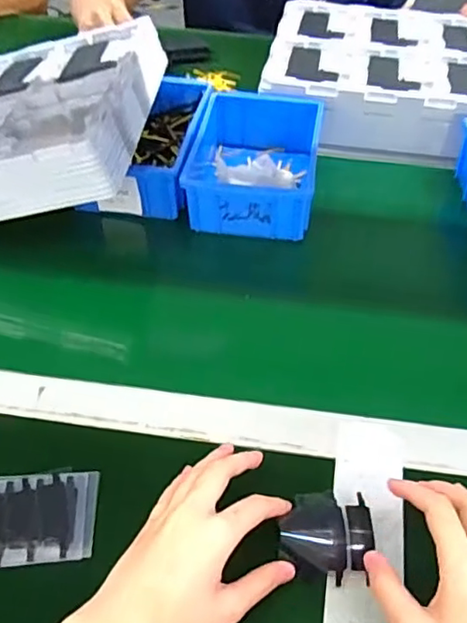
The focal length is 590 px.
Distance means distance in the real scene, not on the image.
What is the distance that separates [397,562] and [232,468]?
0.130 metres

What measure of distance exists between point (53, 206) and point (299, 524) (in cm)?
33.6

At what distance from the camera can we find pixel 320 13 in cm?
90.9

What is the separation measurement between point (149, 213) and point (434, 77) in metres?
0.399

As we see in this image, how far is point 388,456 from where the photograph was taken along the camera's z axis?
42.7cm

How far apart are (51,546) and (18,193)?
0.972 feet

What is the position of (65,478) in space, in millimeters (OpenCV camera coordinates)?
(-120, 120, 414)

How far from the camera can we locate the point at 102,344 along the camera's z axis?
0.657 metres

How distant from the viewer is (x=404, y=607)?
0.982 feet

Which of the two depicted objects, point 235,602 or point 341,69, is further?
point 341,69

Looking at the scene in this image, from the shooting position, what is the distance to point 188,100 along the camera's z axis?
0.747 meters

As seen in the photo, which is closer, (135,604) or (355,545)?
(135,604)

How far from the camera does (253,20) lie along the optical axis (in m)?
1.058

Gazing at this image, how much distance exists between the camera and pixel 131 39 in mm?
682

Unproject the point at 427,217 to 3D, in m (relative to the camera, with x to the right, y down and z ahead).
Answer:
(0.250, -0.117, 0.762)

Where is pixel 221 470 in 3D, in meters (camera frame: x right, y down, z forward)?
(-0.008, 0.100, 0.358)

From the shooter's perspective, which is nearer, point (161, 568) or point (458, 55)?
point (161, 568)

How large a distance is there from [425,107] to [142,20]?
0.333 meters

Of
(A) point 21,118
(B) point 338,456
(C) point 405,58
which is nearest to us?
(B) point 338,456

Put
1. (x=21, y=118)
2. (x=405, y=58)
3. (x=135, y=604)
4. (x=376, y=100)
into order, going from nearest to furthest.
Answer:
1. (x=135, y=604)
2. (x=21, y=118)
3. (x=376, y=100)
4. (x=405, y=58)

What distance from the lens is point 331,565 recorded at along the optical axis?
0.358 metres

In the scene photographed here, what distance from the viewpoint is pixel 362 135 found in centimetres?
73.4

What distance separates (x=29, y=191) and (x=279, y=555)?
36.1 centimetres
